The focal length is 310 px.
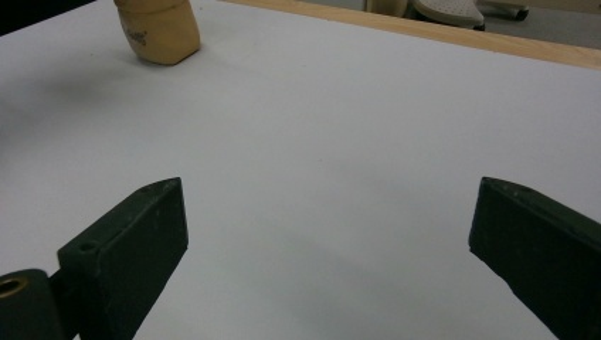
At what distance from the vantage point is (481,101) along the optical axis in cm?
26.7

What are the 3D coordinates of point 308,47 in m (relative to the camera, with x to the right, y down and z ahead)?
(0.010, -0.142, 0.356)

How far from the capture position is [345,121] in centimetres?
26.0

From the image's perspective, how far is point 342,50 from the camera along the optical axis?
0.346m

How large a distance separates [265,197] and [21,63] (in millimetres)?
389

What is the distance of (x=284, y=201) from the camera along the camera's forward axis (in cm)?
20.7

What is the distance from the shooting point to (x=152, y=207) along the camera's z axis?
7.3cm

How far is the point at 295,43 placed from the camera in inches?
14.41

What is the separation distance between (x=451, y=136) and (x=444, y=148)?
0.049 ft

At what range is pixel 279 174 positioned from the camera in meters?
0.223

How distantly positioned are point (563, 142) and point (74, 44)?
54.7 cm

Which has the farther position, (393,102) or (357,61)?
(357,61)

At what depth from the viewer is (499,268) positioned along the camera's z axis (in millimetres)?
83

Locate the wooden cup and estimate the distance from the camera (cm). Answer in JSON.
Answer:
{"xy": [156, 27], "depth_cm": 31.6}

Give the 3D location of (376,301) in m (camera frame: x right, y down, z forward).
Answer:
(0.040, 0.068, 0.159)

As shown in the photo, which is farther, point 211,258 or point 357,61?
point 357,61

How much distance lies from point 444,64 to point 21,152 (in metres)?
0.398
